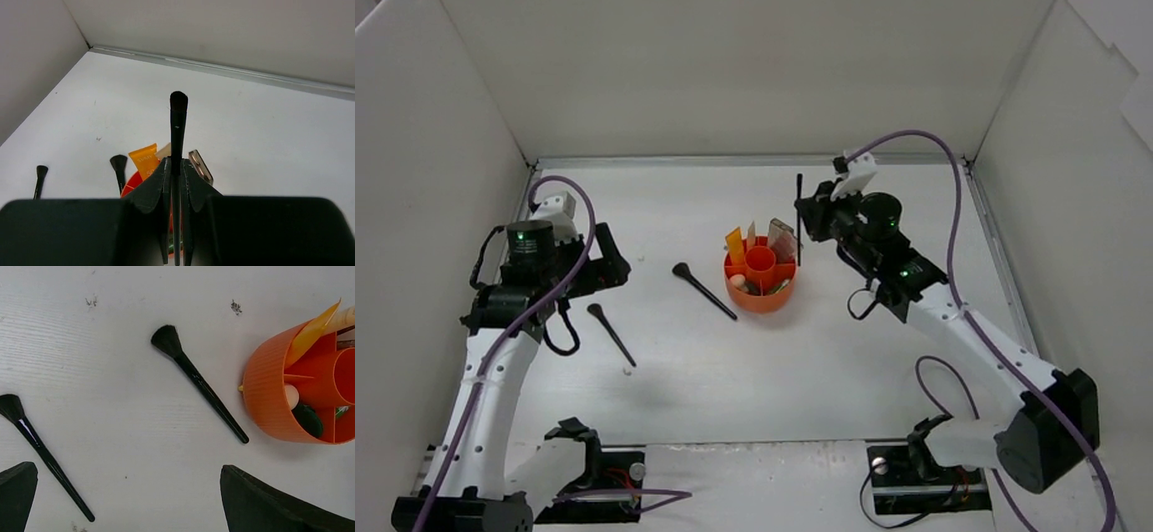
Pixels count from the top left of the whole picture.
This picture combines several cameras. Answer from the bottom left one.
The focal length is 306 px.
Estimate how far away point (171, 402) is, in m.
0.386
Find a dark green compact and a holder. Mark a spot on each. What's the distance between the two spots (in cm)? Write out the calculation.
Dark green compact: at (308, 421), depth ≈ 34.7 cm
Holder: at (265, 399), depth ≈ 35.1 cm
Gap across the image ≈ 5.4 cm
Depth gap = 35.1 - 34.7 = 0.4 cm
Straight-line distance = √(gap across the image² + depth gap²) = √(5.4² + 0.4²) = 5.4 cm
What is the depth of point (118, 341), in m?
0.368
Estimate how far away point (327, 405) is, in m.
0.339
